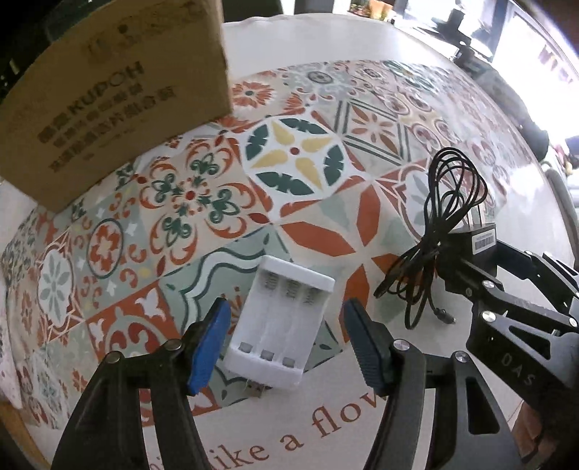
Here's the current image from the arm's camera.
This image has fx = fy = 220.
Query: I'd like to know the width of the white battery charger.
Result: 47 millimeters
Query: What's the camera depth reading for the patterned tile-print mat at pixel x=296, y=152?
Result: 173 millimeters
Query: How far is the white battery charger from where the picture was taken?
Result: 126 millimeters
